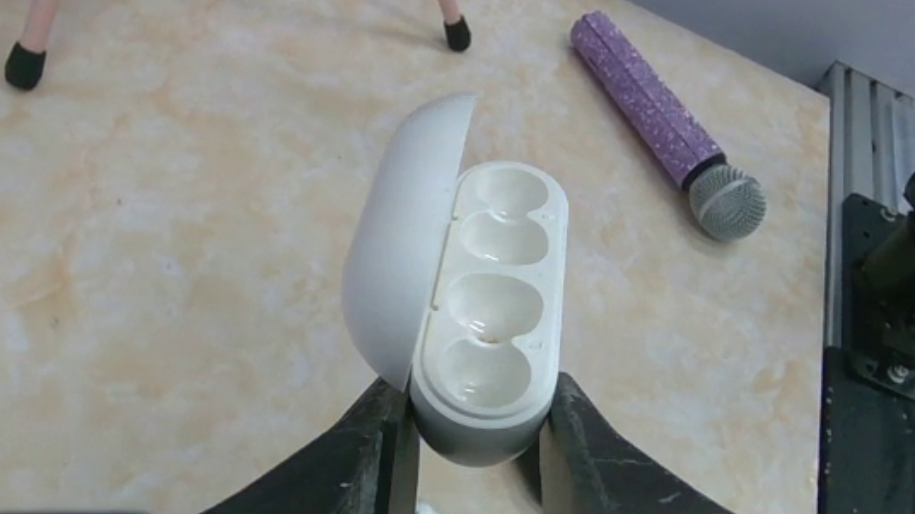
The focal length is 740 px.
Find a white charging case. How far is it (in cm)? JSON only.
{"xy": [456, 251], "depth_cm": 13.2}
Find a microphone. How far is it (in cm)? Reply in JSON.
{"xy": [728, 197], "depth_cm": 53.3}
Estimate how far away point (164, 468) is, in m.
0.355
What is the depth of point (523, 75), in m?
0.611
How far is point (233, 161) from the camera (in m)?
0.474
